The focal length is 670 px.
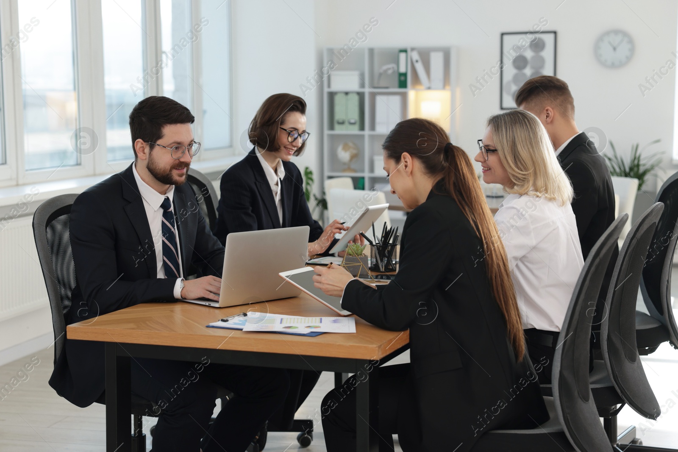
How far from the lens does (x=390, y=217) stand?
6902 millimetres

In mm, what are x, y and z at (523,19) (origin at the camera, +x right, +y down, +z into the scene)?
(1773, -1992, 6438)

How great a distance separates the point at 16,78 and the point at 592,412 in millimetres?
3550

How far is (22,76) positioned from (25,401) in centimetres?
193

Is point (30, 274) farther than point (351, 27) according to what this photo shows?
No

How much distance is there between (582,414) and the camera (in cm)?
166

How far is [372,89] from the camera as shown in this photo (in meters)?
6.65

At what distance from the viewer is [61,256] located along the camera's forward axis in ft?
6.59

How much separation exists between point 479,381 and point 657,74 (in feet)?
18.1

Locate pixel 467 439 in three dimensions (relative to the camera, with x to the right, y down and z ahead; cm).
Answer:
(31, 52, 163)

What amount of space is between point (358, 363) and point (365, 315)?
17 cm

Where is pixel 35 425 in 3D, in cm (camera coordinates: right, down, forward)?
(-133, 88, 294)

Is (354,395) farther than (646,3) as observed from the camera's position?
No

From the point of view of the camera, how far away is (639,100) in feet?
20.5

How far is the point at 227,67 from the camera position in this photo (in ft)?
21.5

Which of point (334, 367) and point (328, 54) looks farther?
point (328, 54)

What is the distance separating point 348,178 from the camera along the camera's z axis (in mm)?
5340

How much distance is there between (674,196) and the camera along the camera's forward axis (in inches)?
94.3

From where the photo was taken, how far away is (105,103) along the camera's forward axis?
466 cm

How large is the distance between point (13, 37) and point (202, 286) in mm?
2610

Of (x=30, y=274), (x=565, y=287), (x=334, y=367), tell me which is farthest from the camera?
(x=30, y=274)

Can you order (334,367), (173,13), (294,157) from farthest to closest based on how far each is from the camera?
(294,157) > (173,13) > (334,367)

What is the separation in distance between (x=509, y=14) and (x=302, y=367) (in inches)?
223
